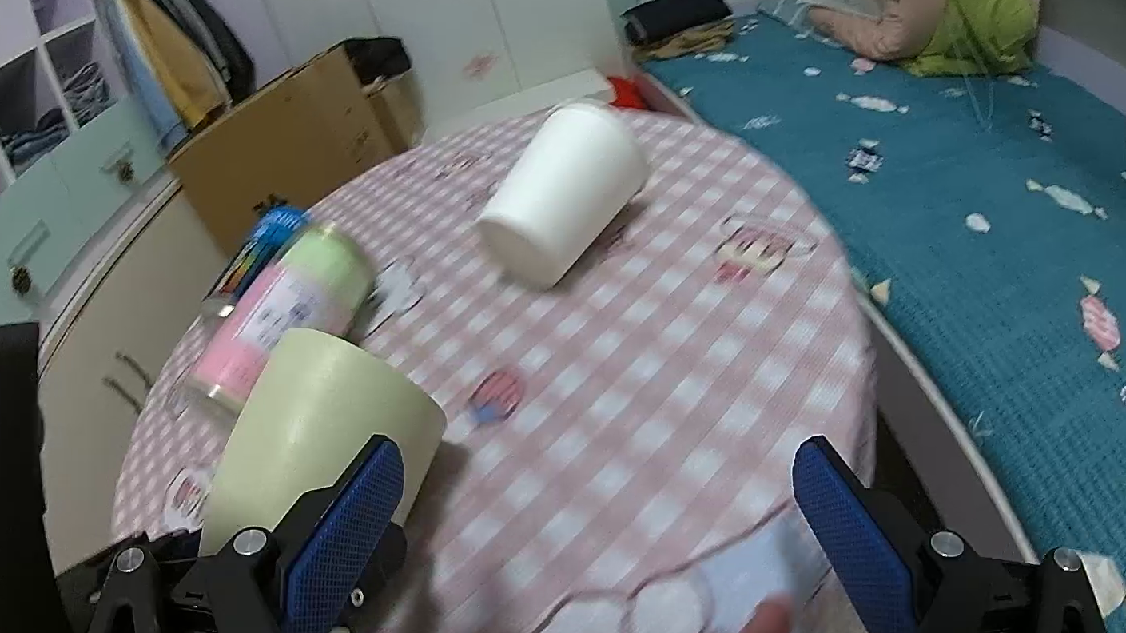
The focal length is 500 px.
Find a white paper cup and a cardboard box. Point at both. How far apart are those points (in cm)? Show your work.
White paper cup: pixel (563, 192), depth ≈ 24.5 cm
Cardboard box: pixel (300, 144), depth ≈ 90.5 cm
Gap across the image ≈ 69.5 cm
Depth gap = 90.5 - 24.5 = 66.0 cm
Straight-line distance = √(gap across the image² + depth gap²) = √(69.5² + 66.0²) = 95.8 cm
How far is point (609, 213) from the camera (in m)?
0.267
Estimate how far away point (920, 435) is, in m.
0.492
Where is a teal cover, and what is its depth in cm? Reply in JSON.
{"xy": [995, 230], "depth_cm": 55.7}
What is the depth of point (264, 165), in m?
0.907
